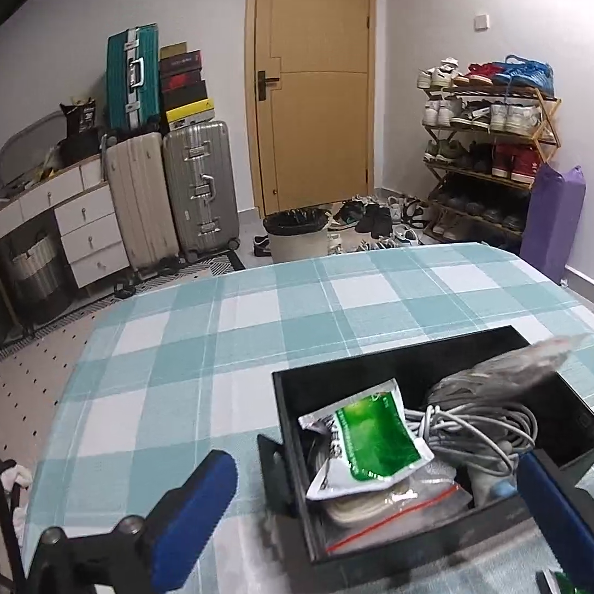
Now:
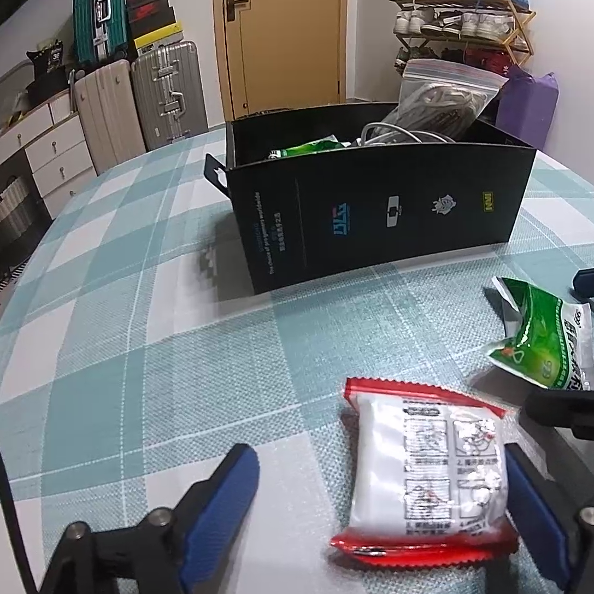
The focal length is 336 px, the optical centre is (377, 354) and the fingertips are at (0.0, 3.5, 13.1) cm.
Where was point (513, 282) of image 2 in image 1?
[561, 577]
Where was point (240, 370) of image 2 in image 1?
out of view
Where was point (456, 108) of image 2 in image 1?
[540, 379]
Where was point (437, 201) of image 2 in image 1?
[509, 514]
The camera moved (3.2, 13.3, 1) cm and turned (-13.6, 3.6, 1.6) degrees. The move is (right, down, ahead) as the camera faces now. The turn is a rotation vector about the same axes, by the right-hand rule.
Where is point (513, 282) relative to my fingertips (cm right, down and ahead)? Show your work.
Match in image 1: (561, 577)
Lens distortion: too large to triangulate
Estimated depth: about 17.1 cm
Right of the camera: about 7.5 cm
Down from the camera: about -4.0 cm
Offset = (right, down, depth) - fingertips = (7.5, -4.0, 17.1) - (0.0, 3.5, 13.1) = (7.5, -7.5, 4.0) cm
Would closing now pinch that exact spot? no
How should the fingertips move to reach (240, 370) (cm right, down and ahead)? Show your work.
Match in image 1: out of view, so can't triangulate
Estimated depth: about 14.6 cm
Right of the camera: about -6.4 cm
Down from the camera: about 0.7 cm
Offset = (right, down, depth) - fingertips = (-6.4, 0.7, 14.6) - (0.0, 3.5, 13.1) = (-6.4, -2.8, 1.5) cm
Would closing now pinch that exact spot? no
